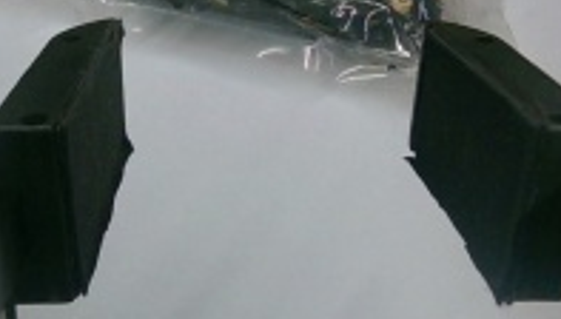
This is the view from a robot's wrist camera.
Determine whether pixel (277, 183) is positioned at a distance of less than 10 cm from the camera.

no

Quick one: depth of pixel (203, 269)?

approximately 21.0 cm

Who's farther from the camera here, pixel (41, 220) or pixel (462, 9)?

pixel (462, 9)

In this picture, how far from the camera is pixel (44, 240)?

approximately 8.0 cm

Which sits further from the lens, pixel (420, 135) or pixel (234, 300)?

pixel (234, 300)

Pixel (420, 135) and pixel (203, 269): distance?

approximately 11.7 cm

